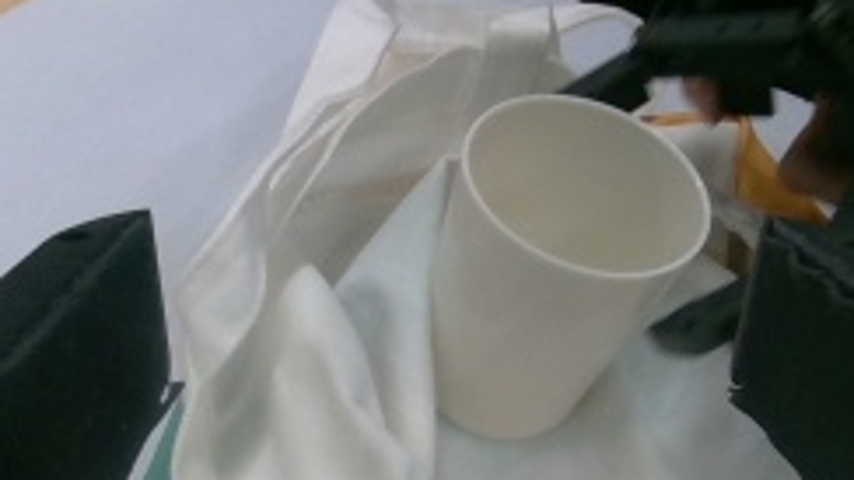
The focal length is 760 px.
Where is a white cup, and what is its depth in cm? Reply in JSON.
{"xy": [579, 208], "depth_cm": 25.1}
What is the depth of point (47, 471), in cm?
7.6
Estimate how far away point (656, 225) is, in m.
0.232
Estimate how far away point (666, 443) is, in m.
0.269
